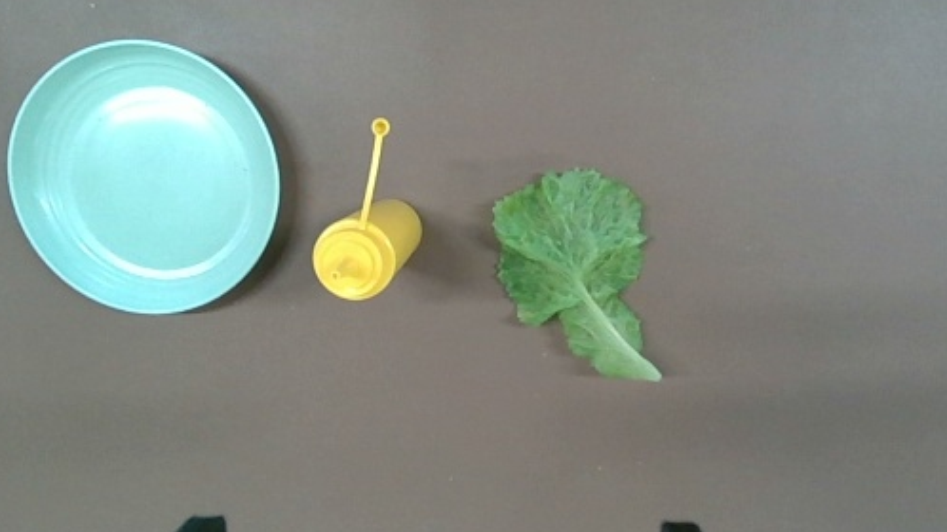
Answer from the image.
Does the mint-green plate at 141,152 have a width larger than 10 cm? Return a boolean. True
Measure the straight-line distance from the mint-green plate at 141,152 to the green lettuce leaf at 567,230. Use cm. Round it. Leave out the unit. 32
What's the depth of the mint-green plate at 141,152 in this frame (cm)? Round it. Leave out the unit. 55
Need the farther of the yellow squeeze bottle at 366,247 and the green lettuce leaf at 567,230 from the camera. green lettuce leaf
